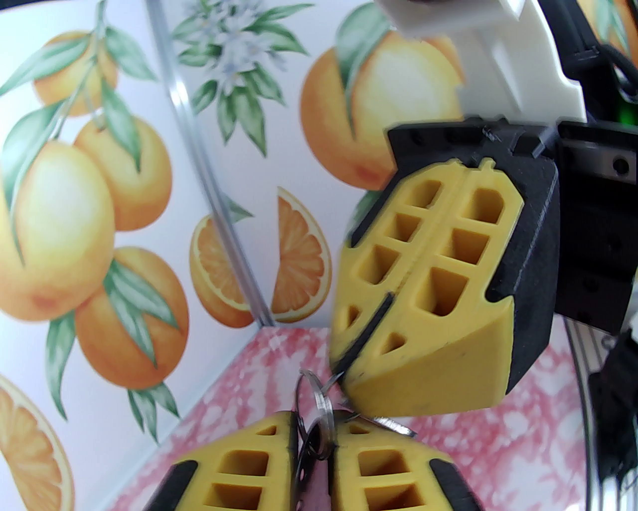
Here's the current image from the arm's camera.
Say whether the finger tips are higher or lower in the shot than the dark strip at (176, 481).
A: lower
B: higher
B
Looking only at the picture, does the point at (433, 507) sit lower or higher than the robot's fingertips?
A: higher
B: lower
B
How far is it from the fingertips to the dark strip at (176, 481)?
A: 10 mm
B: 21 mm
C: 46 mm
C
